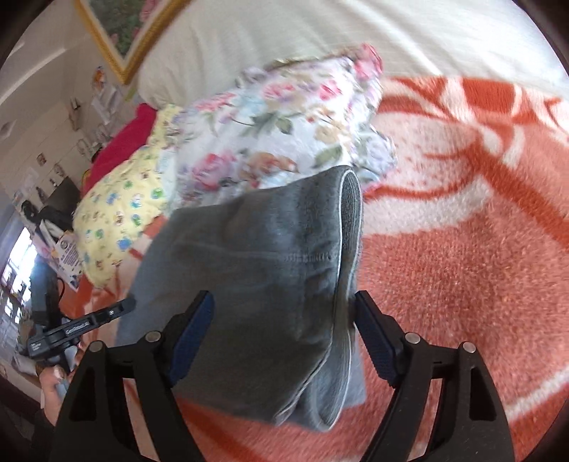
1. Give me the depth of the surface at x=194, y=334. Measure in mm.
85 mm
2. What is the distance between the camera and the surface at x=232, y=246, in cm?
19.8 cm
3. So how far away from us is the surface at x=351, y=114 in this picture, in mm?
295 mm
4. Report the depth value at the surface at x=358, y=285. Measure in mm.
190 mm
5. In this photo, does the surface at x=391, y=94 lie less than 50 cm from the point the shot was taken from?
yes
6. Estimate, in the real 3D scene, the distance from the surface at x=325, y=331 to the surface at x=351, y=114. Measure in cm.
31.1 cm
